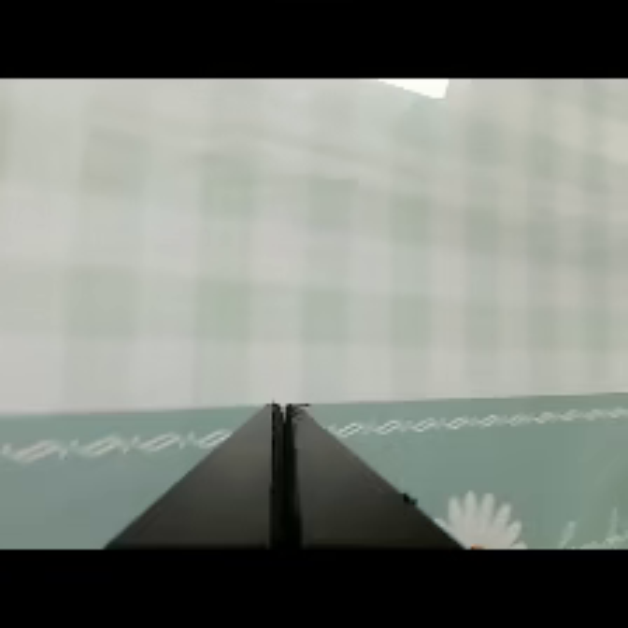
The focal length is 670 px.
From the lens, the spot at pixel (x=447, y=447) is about 0.517 metres away.
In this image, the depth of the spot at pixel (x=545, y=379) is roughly 0.580 metres.
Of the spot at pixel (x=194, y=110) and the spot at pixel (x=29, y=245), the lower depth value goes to the spot at pixel (x=29, y=245).
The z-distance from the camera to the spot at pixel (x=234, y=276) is 0.430 metres.
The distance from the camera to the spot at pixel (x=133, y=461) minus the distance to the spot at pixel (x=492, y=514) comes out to -0.143 metres.
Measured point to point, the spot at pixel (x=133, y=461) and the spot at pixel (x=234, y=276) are 0.130 metres apart.
